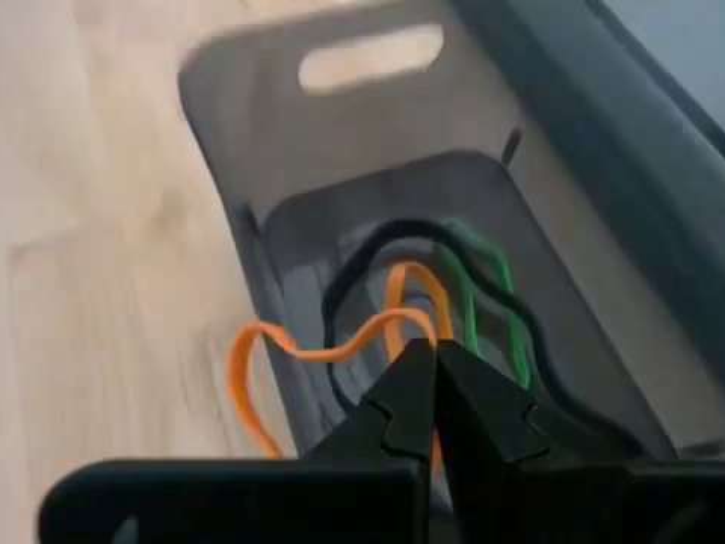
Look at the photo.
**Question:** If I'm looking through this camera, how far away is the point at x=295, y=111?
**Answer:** 7.2 in.

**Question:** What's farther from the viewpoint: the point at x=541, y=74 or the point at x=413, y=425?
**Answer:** The point at x=541, y=74.

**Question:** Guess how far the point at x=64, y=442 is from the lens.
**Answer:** 7.0 in.

